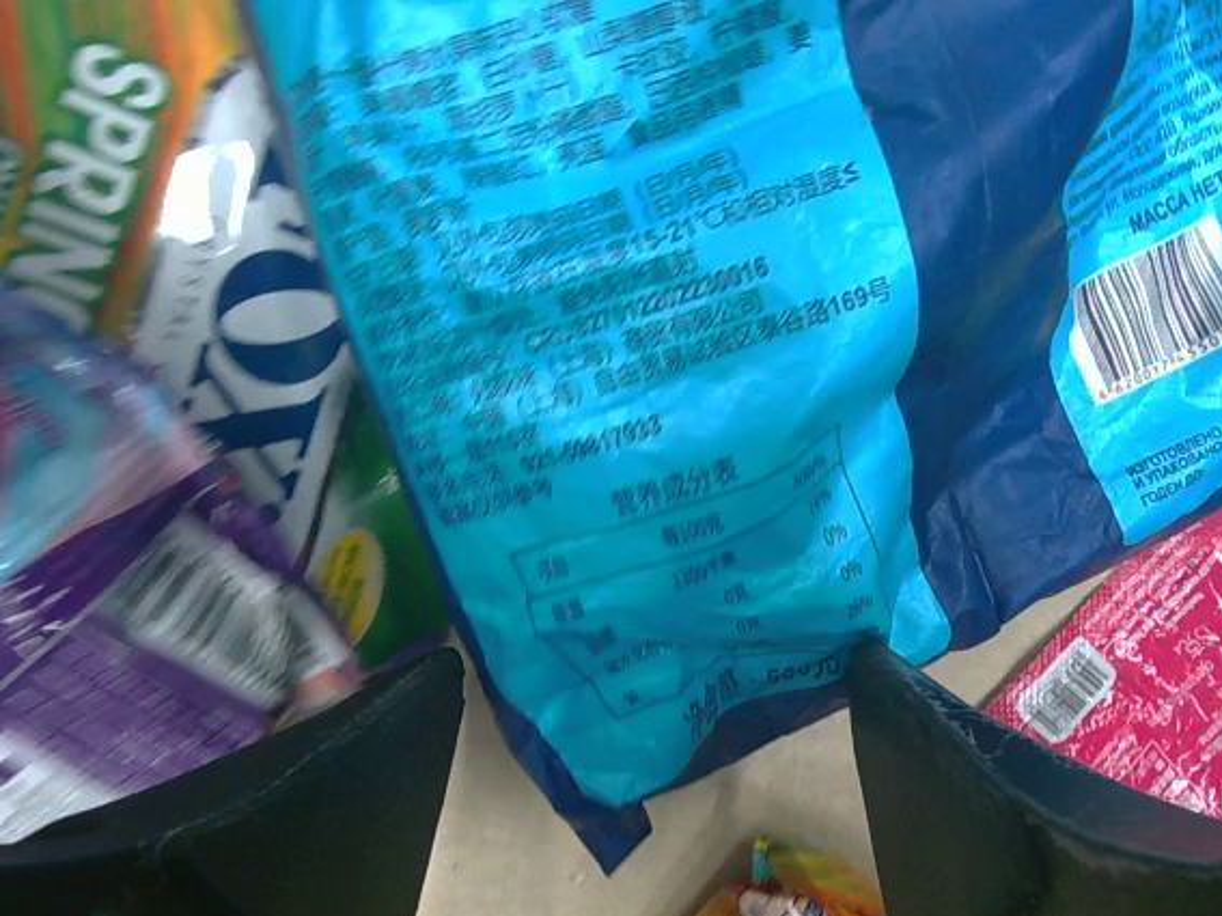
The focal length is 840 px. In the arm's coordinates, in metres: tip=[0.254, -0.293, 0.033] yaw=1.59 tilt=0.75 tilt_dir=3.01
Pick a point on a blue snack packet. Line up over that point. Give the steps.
Blue snack packet: at (792, 328)
Spot straight below the gripper: (654, 665)
Gap right in the picture ≈ 0.015 m
Gap up in the picture ≈ 0.053 m
Picture right, in the arm's axes = (cos(yaw), sin(yaw)) = (cos(1.59), sin(1.59)) = (-0.019, 1.000)
Picture up, in the arm's axes = (-sin(yaw), cos(yaw)) = (-1.000, -0.019)
Move = gap right × picture right + gap up × picture up = 0.015 × (-0.019, 1.000) + 0.053 × (-1.000, -0.019) = (-0.053, 0.014) m
New position = tip + move = (0.254, -0.293) + (-0.053, 0.014) = (0.201, -0.279) m
Distance to move = √((-0.053)² + 0.014²) = 0.055 m
Lined up before moving (within 0.02 m)? 0.055 ≥ 0.02, so no
